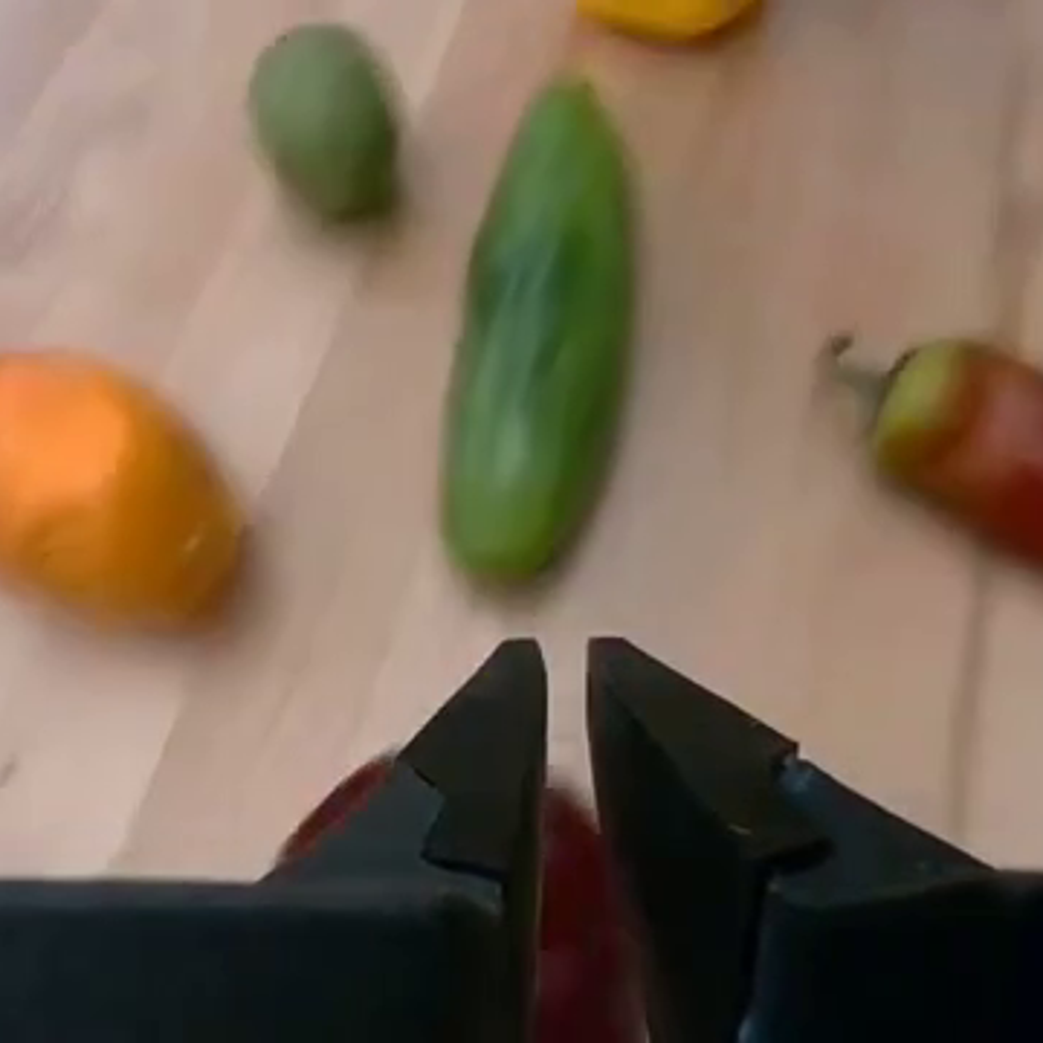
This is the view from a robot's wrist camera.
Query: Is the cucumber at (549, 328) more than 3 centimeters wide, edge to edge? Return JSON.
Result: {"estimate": true}
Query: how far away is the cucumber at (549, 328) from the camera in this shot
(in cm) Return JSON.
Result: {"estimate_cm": 23.3}
